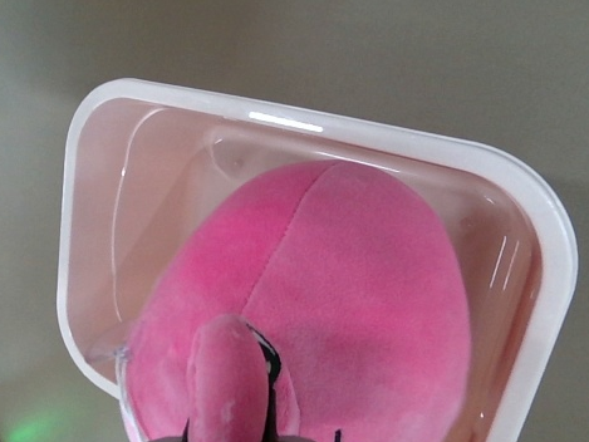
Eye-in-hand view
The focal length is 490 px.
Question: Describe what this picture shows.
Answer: A pink plush object sits in a white-rimmed plastic container on a plain grey-brown surface, seen from above.

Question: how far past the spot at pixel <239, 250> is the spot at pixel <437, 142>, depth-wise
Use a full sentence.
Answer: Taking the spot at pixel <239, 250> as the reference, the spot at pixel <437, 142> is farther away by 53 mm.

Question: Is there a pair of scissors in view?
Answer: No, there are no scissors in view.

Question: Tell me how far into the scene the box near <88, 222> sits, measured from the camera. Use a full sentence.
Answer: Measured from the camera, the box near <88, 222> is 376 mm away.

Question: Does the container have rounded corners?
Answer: Yes, it does.

